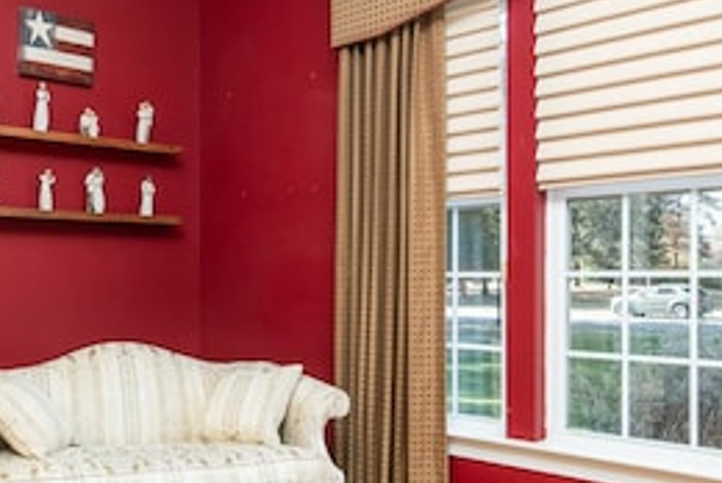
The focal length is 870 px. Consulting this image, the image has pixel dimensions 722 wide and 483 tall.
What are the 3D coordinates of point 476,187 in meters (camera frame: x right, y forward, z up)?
(0.42, 3.53, 0.21)

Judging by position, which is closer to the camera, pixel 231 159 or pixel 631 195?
pixel 631 195

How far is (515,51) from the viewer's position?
3442 millimetres

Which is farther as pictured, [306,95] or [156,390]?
[306,95]

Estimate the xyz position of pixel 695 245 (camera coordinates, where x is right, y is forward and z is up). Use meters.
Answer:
(1.07, 3.14, -0.02)

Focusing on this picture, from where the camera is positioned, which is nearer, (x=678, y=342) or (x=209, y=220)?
(x=678, y=342)

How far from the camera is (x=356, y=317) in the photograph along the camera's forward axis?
3.77m

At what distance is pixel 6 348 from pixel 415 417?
1839 mm

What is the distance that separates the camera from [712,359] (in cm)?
309

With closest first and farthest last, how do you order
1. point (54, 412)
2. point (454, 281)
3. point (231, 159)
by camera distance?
point (54, 412) < point (454, 281) < point (231, 159)

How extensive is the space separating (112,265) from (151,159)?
59cm

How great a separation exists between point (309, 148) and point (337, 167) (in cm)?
26

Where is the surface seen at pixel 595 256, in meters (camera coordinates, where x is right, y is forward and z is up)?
(0.81, 3.37, -0.06)

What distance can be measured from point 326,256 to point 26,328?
1432mm

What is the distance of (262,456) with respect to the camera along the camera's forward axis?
3.12m

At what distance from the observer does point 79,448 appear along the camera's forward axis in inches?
124

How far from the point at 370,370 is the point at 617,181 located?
120cm

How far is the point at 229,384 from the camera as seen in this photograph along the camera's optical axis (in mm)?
3467

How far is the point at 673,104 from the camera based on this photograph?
10.1 feet

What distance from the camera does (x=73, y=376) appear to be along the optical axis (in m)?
3.32

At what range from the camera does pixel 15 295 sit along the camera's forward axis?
3.79 meters

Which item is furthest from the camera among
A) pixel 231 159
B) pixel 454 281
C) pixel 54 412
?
pixel 231 159

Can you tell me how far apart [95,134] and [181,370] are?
4.21 feet
